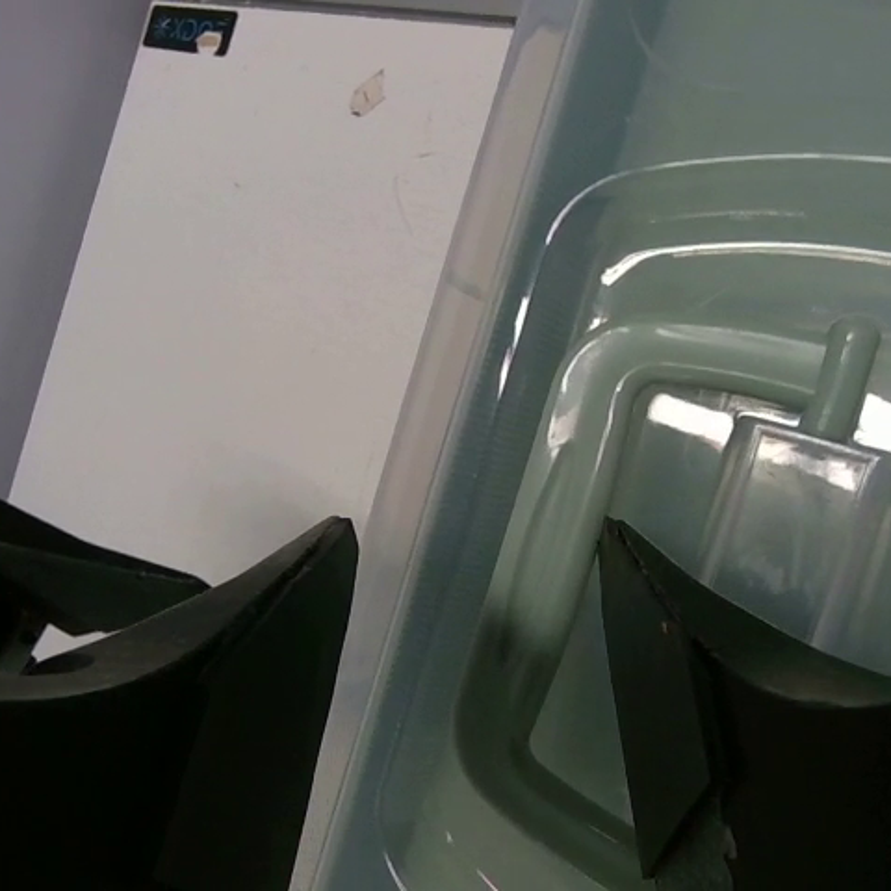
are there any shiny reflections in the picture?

yes, bright glare on the plastic

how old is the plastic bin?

can't tell from the photo

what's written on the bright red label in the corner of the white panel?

the label in the corner is actually black with bluish lettering, not red.

side-to-side offset of the point at [563, 557] from fingertips
Measure in mm. Number only. Positive means right.

+18

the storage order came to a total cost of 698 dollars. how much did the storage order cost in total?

it cost 698 dollars in total.

